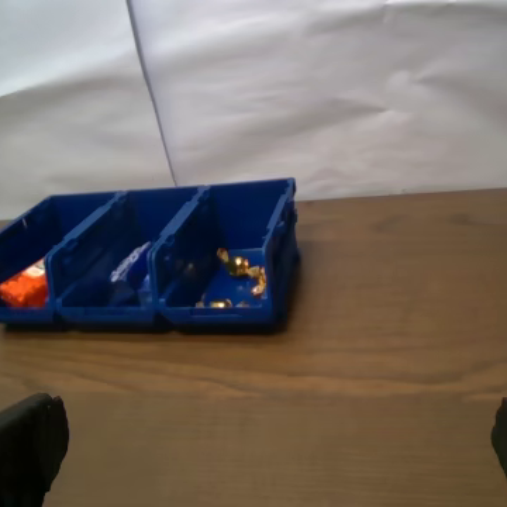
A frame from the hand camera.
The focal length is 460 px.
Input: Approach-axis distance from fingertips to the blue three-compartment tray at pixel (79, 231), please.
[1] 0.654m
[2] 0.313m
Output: 2
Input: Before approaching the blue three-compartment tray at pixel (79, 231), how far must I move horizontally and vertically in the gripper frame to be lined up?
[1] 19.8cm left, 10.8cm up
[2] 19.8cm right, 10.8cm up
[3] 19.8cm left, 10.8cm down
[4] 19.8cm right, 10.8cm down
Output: 3
